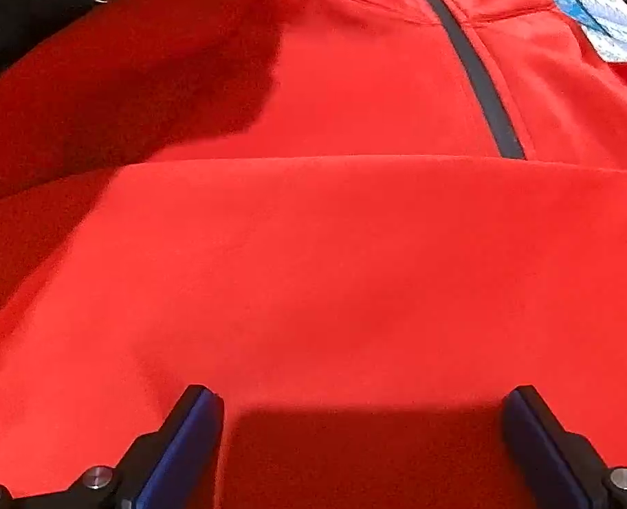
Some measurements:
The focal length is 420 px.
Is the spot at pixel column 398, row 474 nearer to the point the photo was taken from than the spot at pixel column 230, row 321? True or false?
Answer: true
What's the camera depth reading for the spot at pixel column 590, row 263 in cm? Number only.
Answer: 12.2
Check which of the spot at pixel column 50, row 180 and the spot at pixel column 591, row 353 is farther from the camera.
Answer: spot at pixel column 50, row 180
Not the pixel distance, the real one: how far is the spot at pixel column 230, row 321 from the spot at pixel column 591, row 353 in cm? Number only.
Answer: 11.2
